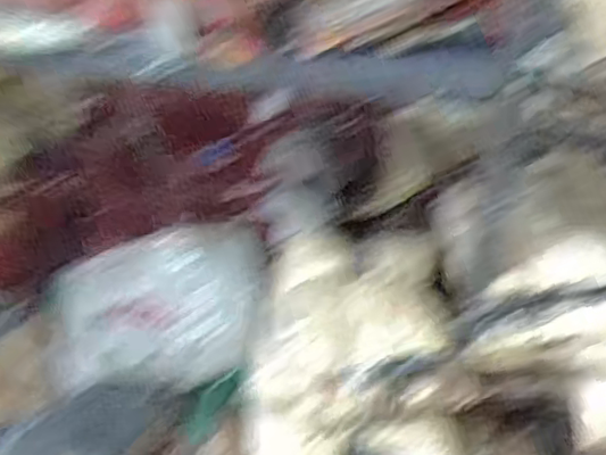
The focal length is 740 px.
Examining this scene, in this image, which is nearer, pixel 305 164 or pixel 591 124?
pixel 591 124

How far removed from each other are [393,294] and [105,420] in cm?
48.9

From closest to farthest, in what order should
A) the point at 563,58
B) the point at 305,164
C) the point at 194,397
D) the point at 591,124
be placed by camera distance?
the point at 563,58 < the point at 591,124 < the point at 194,397 < the point at 305,164

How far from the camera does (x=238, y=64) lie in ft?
3.095

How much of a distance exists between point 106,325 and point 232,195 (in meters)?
0.337

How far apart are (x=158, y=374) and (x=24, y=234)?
1.821ft

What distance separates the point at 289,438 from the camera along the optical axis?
1.007m

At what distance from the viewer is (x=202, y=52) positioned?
36.46 inches

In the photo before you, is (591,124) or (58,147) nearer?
(591,124)

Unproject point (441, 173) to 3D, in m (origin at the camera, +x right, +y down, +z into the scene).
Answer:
(0.247, -0.096, 1.315)

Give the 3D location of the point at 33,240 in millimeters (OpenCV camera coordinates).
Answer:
(-564, 27, 1552)

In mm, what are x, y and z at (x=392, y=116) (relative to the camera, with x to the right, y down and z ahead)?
(156, -192, 1281)

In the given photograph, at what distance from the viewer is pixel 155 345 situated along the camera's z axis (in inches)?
46.34

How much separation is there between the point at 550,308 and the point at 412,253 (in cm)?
23.6

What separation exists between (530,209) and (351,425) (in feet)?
1.325

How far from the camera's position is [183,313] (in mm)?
1193

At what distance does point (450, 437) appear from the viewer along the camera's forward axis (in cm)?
102.1

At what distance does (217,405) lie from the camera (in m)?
1.175

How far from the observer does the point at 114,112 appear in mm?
1686

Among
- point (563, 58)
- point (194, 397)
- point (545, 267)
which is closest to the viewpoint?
point (563, 58)

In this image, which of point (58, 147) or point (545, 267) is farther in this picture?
point (58, 147)

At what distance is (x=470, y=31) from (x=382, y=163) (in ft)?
1.498

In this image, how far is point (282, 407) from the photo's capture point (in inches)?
39.75
